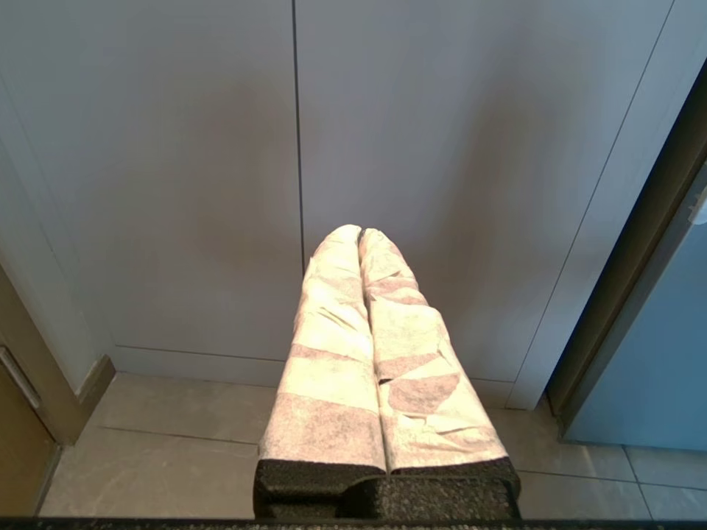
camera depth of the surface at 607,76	67.6 cm.
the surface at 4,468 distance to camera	81.1 cm.
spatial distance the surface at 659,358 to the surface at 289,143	74.6 cm.
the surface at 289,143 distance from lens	75.4 cm.
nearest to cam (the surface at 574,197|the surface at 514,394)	The surface at 574,197.
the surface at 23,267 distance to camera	81.8 cm.
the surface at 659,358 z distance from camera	89.7 cm.
